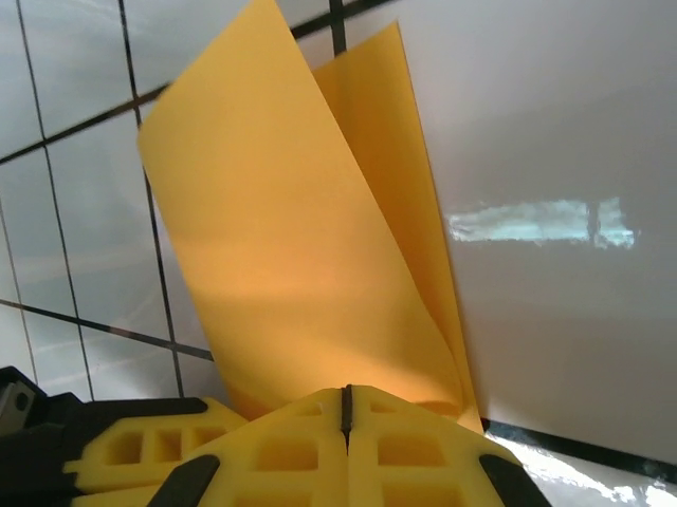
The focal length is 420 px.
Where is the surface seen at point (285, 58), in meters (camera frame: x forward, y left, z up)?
(0.111, 0.014, 0.054)

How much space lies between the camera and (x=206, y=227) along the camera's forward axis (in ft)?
0.470

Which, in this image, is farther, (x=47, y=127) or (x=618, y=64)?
(x=47, y=127)

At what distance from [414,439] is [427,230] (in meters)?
0.046

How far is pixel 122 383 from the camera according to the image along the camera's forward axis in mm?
216

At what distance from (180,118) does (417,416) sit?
12.2cm

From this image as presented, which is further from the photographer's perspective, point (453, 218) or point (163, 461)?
point (163, 461)

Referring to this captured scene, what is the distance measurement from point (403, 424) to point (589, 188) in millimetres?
55

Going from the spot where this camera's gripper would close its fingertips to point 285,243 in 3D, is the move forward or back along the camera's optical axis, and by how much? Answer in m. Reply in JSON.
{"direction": "forward", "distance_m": 0.030}

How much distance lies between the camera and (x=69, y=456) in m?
0.117

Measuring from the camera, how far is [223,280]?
0.468 ft

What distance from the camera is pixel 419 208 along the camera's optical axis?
0.319ft

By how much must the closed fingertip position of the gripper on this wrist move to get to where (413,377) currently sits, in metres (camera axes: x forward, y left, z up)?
(0.012, -0.017, 0.004)

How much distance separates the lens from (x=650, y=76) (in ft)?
0.225

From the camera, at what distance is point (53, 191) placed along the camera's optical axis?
0.749 feet

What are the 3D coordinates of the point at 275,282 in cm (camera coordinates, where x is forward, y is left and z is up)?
(12.8, 1.9, -0.7)

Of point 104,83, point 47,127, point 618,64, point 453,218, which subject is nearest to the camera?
point 618,64

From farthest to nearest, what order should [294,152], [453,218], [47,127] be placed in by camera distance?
[47,127], [294,152], [453,218]

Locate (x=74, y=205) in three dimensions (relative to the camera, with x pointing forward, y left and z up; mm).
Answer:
(213, 136, 27)

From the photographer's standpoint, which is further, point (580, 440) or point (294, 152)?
point (294, 152)

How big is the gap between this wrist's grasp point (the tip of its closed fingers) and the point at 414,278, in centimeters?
3.5

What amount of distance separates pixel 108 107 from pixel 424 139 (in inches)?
5.81

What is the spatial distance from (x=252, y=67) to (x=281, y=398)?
10.2 centimetres

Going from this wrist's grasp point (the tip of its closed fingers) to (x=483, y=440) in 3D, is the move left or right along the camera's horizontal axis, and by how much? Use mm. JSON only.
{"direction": "right", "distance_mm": 21}

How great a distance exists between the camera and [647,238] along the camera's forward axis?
0.072 meters

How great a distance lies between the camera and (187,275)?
15.6cm

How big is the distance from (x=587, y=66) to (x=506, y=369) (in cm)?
6.2
